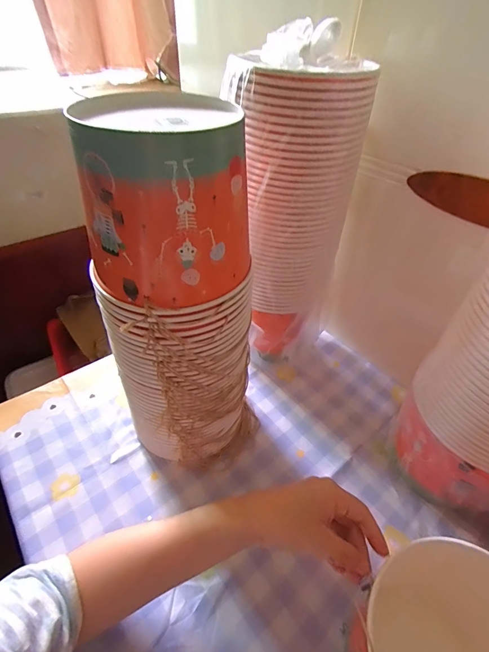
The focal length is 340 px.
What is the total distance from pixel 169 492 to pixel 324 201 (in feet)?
1.387

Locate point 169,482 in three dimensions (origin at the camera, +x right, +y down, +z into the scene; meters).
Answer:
(-0.101, 0.210, 0.455)

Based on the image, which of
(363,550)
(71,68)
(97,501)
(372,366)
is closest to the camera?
(363,550)

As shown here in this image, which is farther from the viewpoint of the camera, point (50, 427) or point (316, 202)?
point (50, 427)

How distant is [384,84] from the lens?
19.87 inches

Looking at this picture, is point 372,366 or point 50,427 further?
point 372,366

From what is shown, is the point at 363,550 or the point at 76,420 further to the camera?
the point at 76,420

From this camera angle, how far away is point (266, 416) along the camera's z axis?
542 millimetres

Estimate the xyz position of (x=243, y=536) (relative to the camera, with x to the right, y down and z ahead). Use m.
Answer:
(-0.001, 0.184, 0.295)

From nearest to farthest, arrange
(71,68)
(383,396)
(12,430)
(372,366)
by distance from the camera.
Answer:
(12,430) → (383,396) → (372,366) → (71,68)

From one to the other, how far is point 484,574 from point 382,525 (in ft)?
0.434

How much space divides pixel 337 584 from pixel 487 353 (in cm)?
29.4

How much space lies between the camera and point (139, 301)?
0.943ft

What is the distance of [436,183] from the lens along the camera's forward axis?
422 mm

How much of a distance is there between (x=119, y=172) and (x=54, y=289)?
81.6 cm

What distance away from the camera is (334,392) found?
581 mm

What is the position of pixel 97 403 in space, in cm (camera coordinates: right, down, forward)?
(-23.2, 12.3, 53.5)

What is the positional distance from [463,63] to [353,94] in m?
0.291

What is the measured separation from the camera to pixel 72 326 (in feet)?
3.161

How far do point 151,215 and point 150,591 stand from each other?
33.3 cm

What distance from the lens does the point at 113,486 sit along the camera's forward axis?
1.464 feet

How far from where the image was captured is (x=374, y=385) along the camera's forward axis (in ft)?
1.975

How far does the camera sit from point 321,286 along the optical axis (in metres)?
0.514
